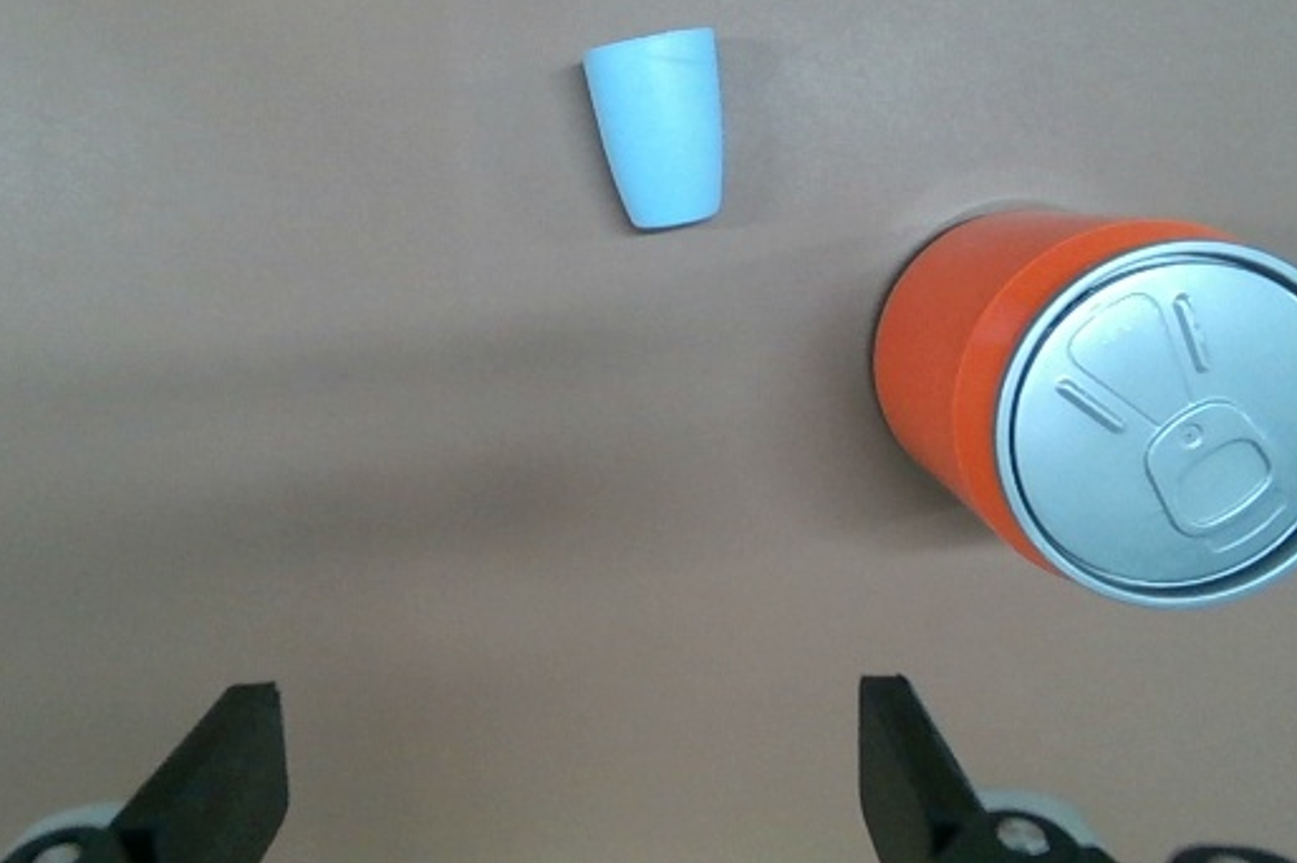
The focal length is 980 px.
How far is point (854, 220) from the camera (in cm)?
61.2
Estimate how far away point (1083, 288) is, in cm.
41.7
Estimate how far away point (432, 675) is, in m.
0.665
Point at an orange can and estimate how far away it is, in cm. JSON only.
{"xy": [1124, 407], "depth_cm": 42.4}
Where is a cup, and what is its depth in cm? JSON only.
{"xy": [662, 127], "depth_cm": 54.5}
